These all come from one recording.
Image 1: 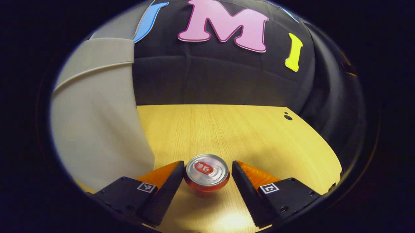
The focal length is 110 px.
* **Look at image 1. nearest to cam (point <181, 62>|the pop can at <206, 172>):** the pop can at <206, 172>
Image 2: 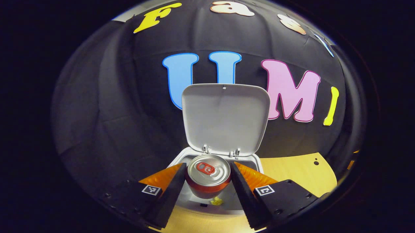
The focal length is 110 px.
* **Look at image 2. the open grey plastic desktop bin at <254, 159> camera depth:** 24.4 centimeters
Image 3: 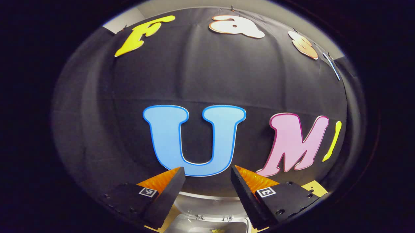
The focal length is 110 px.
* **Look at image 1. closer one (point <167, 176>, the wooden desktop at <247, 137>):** point <167, 176>
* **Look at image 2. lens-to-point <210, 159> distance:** 12.7 centimeters
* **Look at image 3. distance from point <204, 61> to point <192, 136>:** 29.2 centimeters
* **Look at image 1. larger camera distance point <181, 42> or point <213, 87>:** point <213, 87>
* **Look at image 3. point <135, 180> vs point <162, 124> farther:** point <135, 180>
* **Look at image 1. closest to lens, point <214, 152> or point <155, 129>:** point <214, 152>
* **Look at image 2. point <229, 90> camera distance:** 20.9 centimeters
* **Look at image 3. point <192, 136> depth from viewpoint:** 33.6 centimeters
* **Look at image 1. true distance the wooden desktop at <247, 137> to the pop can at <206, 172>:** 27.0 centimeters
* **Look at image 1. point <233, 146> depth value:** 31.1 centimeters
